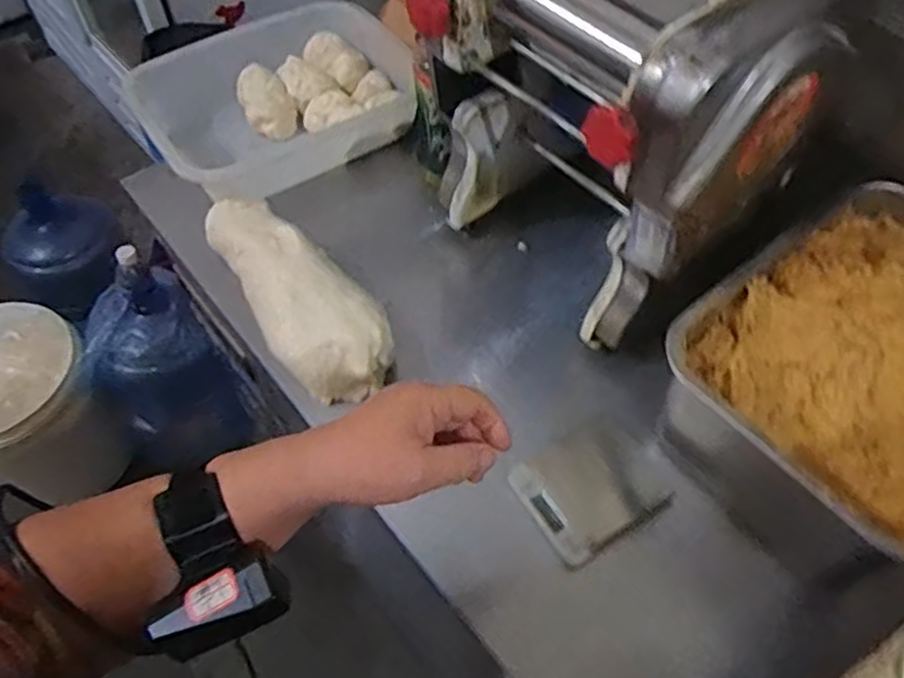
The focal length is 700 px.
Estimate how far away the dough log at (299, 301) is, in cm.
76.1
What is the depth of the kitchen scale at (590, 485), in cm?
67.2
